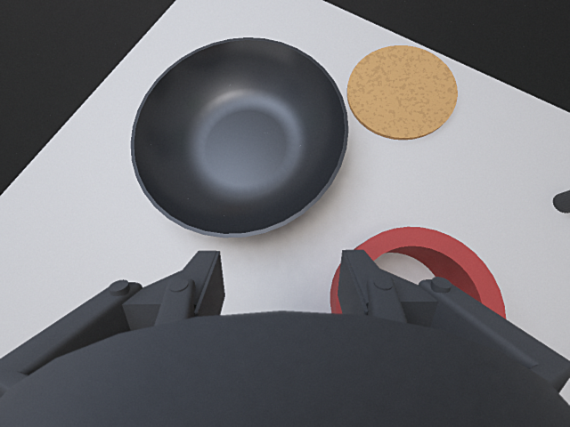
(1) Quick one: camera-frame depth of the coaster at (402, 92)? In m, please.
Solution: It's about 0.255 m away.
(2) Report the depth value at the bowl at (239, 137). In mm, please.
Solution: It's roughly 257 mm from the lens.
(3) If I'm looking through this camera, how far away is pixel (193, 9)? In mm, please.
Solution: It's 303 mm away.
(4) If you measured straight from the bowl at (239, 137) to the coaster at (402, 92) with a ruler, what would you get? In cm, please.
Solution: Somewhere around 15.7 cm.
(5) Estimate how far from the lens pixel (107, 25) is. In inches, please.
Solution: That's 51.0 in.
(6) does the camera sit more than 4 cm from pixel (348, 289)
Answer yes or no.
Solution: Yes.
